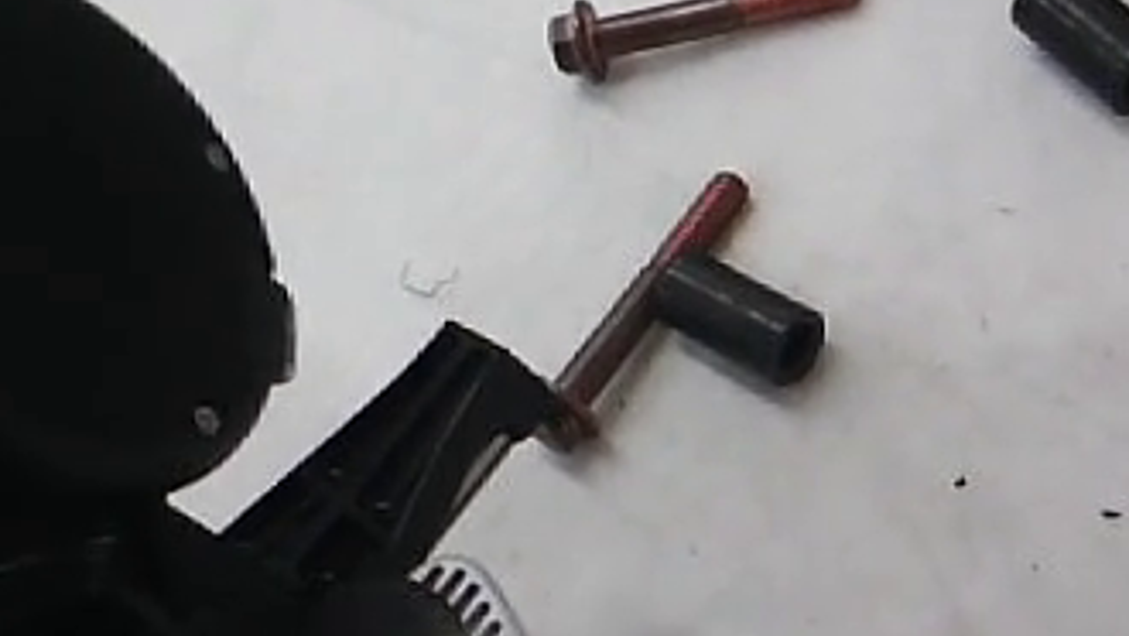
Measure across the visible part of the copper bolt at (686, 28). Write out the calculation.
Real size ~ 7.1 cm
Opposite edges: (553, 45), (848, 9)
Apparent size = sqrt((848 - 553)**2 + (45 - 9)**2) = 297 px
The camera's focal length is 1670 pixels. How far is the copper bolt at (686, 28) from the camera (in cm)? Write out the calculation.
Depth = focal length * real size / apparent size = 1670 * 7.1 / 297 = 39.9 cm
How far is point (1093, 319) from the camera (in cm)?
33.8
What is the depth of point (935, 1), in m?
0.387
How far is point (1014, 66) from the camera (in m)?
0.371
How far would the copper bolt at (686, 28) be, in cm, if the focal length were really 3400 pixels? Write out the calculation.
Depth = focal length * real size / apparent size = 3400 * 7.1 / 297 = 81.3 cm
